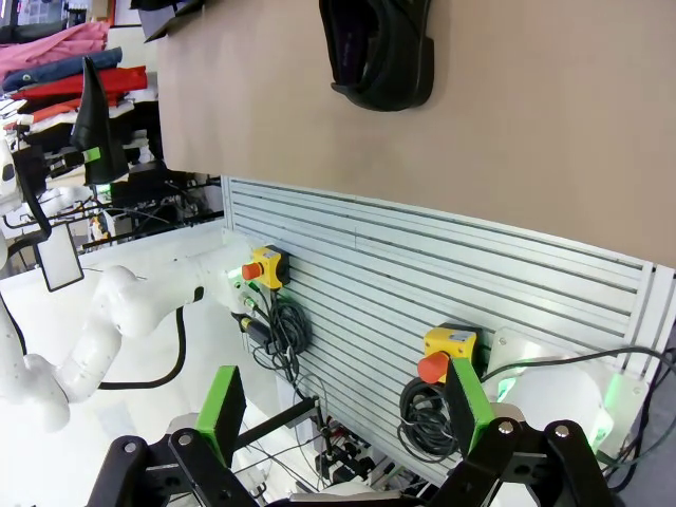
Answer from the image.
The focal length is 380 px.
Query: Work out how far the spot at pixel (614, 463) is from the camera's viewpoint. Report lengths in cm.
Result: 37.3 cm.
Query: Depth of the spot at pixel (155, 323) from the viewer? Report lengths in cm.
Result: 77.9 cm.
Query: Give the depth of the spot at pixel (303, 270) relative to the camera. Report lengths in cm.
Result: 84.7 cm.
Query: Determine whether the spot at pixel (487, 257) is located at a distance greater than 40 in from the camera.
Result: No.
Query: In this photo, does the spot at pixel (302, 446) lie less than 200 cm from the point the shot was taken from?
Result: Yes.
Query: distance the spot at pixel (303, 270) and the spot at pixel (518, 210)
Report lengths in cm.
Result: 57.9 cm.
